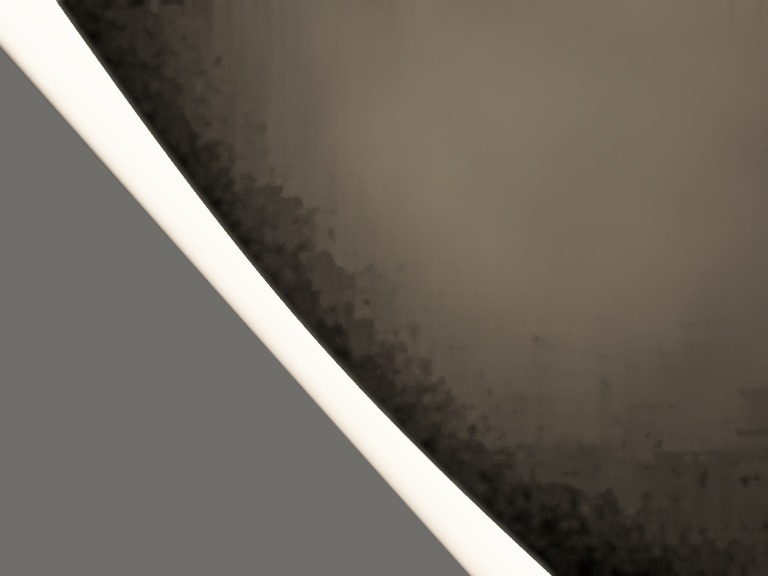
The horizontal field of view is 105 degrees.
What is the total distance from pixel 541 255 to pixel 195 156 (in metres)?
0.405

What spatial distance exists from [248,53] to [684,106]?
0.566ft

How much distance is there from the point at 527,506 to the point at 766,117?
354mm

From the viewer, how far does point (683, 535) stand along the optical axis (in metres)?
0.141

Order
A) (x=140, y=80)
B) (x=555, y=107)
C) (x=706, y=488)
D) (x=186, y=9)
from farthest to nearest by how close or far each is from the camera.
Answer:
(x=140, y=80), (x=186, y=9), (x=706, y=488), (x=555, y=107)

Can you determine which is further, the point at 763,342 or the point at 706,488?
the point at 706,488

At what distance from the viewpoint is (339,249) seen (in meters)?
0.219

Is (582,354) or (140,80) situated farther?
(140,80)

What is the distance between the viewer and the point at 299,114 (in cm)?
14.6

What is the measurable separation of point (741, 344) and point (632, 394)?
0.043m

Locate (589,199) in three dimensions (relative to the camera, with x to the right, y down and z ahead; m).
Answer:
(0.054, -0.023, 0.078)

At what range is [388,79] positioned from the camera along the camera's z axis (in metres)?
0.098

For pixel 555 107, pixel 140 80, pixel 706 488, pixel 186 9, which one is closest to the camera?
pixel 555 107

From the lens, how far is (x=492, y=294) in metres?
0.129

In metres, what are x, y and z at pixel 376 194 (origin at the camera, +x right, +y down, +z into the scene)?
(-0.004, -0.046, 0.143)

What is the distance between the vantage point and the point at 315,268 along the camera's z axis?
292mm

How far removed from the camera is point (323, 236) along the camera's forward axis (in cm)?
22.5

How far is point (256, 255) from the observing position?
48.1 centimetres

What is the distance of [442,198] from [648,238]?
2.50 inches

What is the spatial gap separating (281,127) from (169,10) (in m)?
0.100

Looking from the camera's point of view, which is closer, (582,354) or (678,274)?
(678,274)

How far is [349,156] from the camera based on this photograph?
139mm

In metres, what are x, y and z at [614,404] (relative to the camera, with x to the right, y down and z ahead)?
(0.093, 0.047, 0.118)
